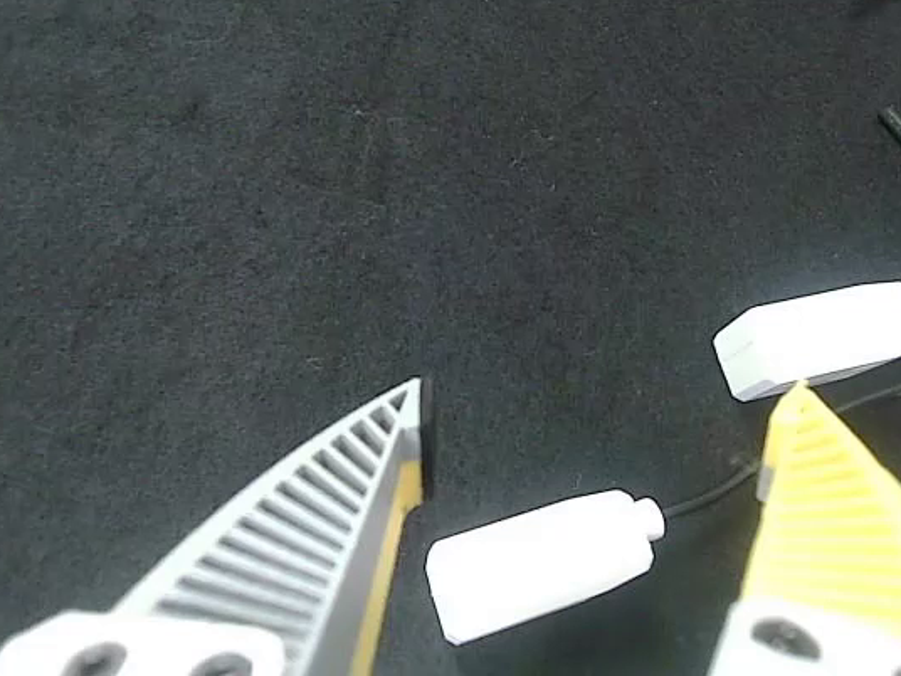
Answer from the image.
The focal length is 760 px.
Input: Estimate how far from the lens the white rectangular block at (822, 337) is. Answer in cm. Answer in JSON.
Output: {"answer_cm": 19.1}
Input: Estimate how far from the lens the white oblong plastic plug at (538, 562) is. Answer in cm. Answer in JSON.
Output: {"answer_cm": 16.3}
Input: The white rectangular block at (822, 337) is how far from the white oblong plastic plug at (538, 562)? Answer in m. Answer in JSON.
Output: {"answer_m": 0.091}
